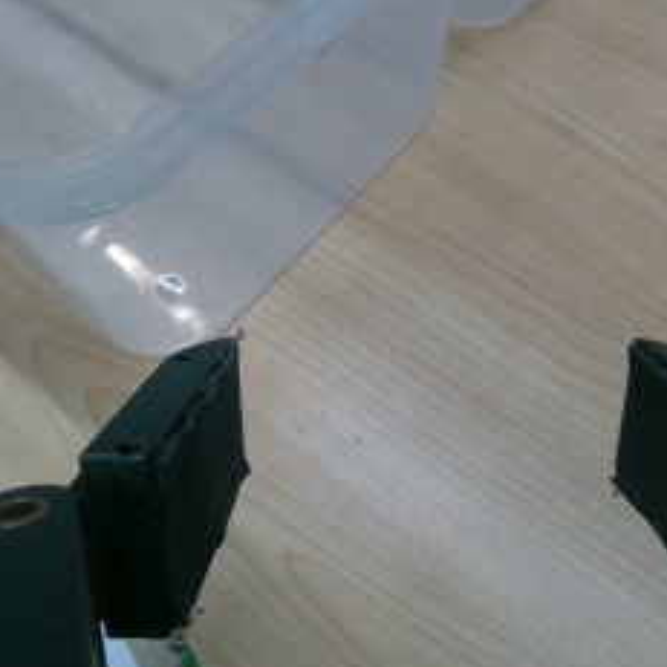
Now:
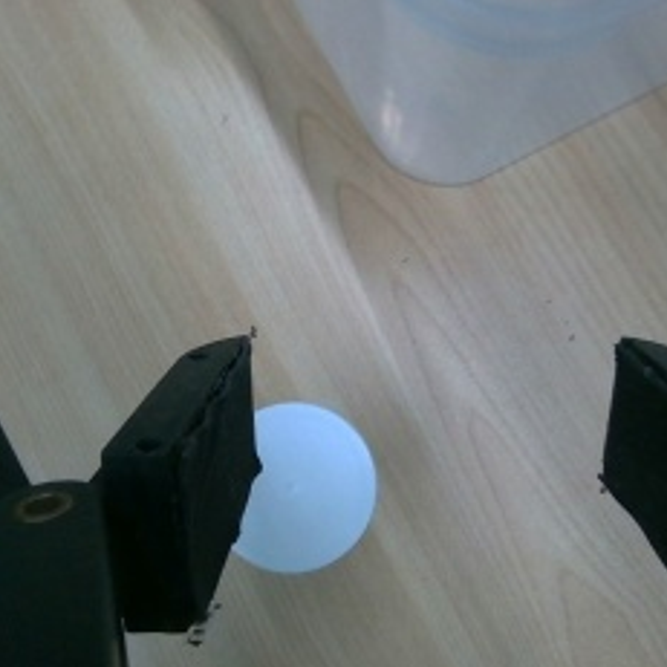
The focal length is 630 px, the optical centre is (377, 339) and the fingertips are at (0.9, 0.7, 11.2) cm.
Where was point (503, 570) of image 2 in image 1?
out of view
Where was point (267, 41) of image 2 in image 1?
out of view
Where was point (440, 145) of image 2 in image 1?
[173, 321]
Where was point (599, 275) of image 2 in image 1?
[361, 374]
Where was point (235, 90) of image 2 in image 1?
out of view
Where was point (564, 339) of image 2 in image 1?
[351, 445]
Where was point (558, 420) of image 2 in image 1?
[380, 527]
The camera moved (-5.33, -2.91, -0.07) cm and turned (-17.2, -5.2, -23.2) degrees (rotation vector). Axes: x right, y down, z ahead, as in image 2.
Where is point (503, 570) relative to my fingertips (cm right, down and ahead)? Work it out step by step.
In image 1: out of view, so can't triangulate
Estimated depth ≈ 20.2 cm
Right of the camera = (x - centre x) · depth / focal length = (503 - 377) · 20.2 / 630 = 4.0 cm
Down from the camera = (y - centre y) · depth / focal length = (570 - 339) · 20.2 / 630 = 7.4 cm
From the fingertips = (right, down, depth) - fingertips = (4.0, 7.4, 20.2) - (0.9, 0.7, 11.2) = (3.1, 6.7, 9.0) cm
If I closed now, would that point be between the fingertips? no
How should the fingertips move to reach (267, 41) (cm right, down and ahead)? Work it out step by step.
In image 1: out of view, so can't triangulate
Estimated depth ≈ 21.8 cm
Right of the camera = (x - centre x) · depth / focal length = (267 - 377) · 21.8 / 630 = -3.8 cm
Down from the camera = (y - centre y) · depth / focal length = (41 - 339) · 21.8 / 630 = -10.3 cm
From the fingertips = (right, down, depth) - fingertips = (-3.8, -10.3, 21.8) - (0.9, 0.7, 11.2) = (-4.7, -11.0, 10.6) cm
If I closed now, would that point be between the fingertips? no
